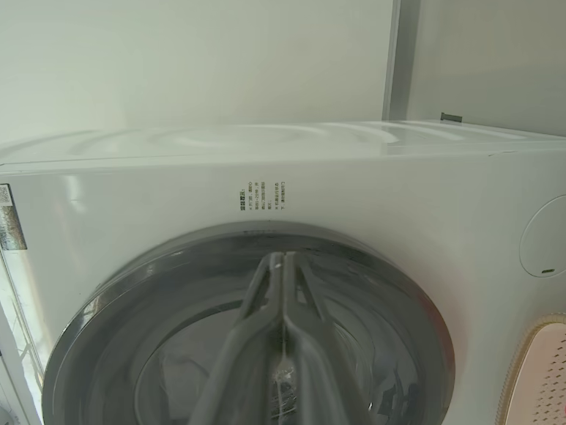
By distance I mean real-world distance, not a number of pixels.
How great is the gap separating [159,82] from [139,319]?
0.698 meters

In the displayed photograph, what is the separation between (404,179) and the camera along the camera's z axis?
15.73 inches

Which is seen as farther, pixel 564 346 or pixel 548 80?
pixel 548 80

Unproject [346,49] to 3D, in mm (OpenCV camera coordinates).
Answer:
(161, -407, 954)

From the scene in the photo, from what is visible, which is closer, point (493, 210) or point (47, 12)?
point (493, 210)

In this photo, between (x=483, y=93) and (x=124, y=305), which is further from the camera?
(x=483, y=93)

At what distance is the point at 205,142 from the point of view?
0.507 metres

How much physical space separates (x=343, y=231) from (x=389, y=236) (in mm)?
55

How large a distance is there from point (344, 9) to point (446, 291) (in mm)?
770

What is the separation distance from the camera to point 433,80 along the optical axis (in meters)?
0.915

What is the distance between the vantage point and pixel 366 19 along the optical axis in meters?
0.939

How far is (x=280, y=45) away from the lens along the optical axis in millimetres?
935

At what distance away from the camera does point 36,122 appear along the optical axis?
3.002 feet

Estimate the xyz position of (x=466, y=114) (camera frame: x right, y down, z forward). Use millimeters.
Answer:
(389, -207, 774)

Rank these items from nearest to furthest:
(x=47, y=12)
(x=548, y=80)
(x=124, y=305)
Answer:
(x=124, y=305) → (x=548, y=80) → (x=47, y=12)

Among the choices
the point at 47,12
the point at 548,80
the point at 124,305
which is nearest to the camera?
the point at 124,305

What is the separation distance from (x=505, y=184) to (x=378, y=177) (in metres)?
0.155

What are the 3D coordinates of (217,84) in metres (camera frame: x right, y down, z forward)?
(-0.161, -0.312, 0.941)

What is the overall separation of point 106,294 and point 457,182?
15.74 inches

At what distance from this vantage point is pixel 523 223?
425 millimetres

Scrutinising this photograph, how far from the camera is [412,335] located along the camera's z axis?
0.413 meters

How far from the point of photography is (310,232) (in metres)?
0.380

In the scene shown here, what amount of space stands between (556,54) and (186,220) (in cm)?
59.1
